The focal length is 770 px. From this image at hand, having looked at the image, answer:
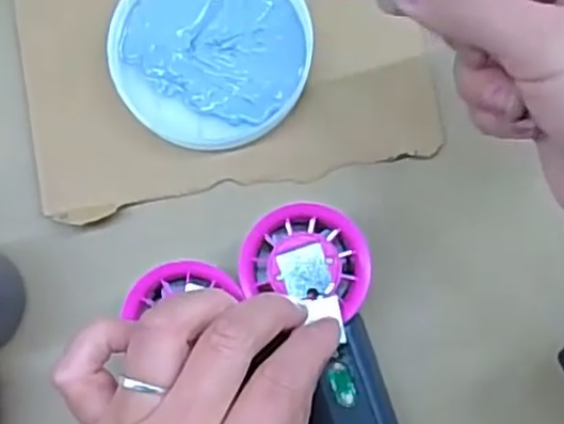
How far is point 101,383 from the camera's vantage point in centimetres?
28.4

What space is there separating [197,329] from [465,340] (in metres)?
0.16

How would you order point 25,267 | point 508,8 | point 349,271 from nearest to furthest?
1. point 508,8
2. point 349,271
3. point 25,267

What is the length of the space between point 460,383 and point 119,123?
0.22m

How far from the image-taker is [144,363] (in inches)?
10.82

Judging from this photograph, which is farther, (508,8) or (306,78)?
(306,78)

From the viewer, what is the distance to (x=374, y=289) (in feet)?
1.29

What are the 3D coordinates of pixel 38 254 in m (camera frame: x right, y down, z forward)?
(-0.125, 0.022, 0.385)

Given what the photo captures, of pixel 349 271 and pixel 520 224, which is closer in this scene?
pixel 349 271

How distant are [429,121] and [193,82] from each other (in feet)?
0.40

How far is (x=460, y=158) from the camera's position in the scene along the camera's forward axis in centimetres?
39.1

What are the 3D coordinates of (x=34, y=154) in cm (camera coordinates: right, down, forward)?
(-12.9, -3.0, 39.4)

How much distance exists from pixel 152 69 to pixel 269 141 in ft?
0.23

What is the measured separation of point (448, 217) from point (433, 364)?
0.245ft

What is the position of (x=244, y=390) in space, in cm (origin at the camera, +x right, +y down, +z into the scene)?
(-1.4, 6.5, 27.5)

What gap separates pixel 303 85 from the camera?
15.54 inches

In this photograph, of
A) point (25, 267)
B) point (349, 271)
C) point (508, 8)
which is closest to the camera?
point (508, 8)

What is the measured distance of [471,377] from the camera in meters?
0.38

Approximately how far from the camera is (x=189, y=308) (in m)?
0.28

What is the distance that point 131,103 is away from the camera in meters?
0.39

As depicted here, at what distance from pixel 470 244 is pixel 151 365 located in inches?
7.44

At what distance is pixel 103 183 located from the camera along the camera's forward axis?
0.39 m
